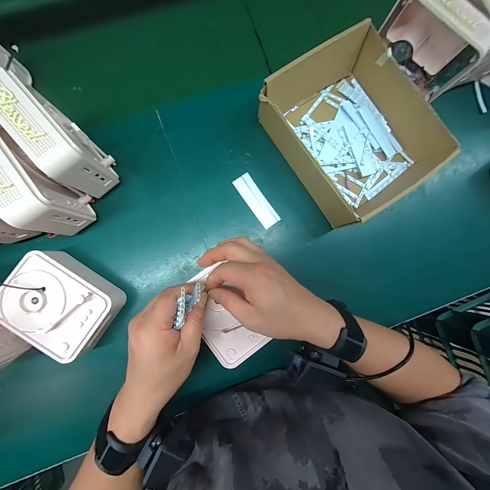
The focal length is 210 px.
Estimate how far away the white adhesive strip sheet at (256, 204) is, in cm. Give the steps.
Endpoints: (239, 177), (273, 224)
Physical size ≈ 9.1 cm
Size in pixels = √((273 - 239)² + (224 - 177)²) = 58 px
Distance from the camera = focal length · physical size / size in pixels = 210 · 9.1 / 58 = 32.9 cm
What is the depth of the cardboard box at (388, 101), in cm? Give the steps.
Endpoints: (304, 53), (403, 196)
Physical size ≈ 25.0 cm
Size in pixels = √((403 - 304)² + (196 - 53)²) = 174 px
Distance from the camera = focal length · physical size / size in pixels = 210 · 25.0 / 174 = 30.2 cm
